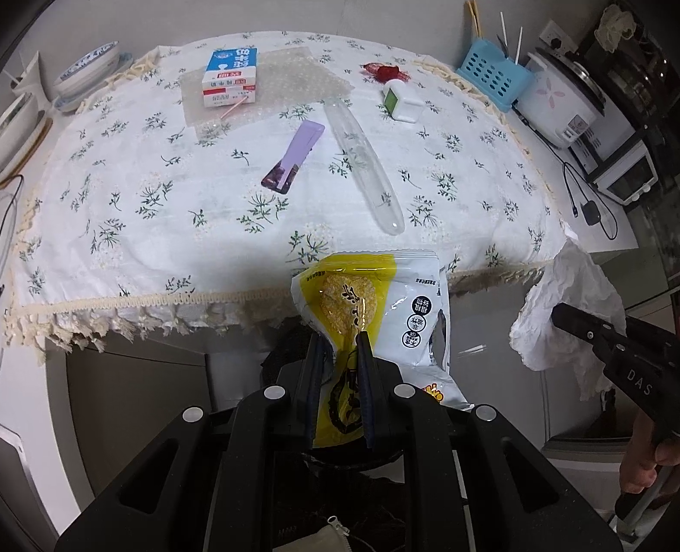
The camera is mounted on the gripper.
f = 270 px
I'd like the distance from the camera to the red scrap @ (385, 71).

33.6 centimeters

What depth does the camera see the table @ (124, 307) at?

17.0 centimeters

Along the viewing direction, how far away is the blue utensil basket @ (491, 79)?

40.2 centimeters

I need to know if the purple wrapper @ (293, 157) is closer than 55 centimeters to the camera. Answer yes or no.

Yes

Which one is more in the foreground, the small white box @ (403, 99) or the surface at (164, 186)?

The surface at (164, 186)

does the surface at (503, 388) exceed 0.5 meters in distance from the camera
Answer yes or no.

Yes

